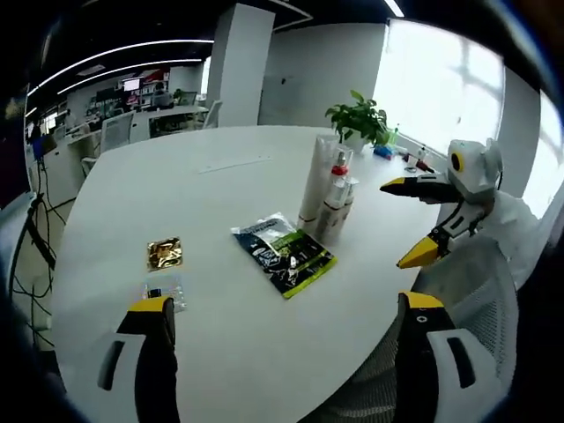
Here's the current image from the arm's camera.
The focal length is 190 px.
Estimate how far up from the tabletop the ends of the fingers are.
0.124 metres
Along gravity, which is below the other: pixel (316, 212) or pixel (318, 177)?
pixel (316, 212)
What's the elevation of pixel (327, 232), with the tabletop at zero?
0.031 metres
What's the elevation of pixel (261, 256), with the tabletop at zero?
0.000 metres
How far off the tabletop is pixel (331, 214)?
0.069 metres
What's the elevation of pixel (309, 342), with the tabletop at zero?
0.000 metres
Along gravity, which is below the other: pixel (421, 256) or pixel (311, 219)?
pixel (311, 219)
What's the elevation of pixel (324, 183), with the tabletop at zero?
0.109 metres
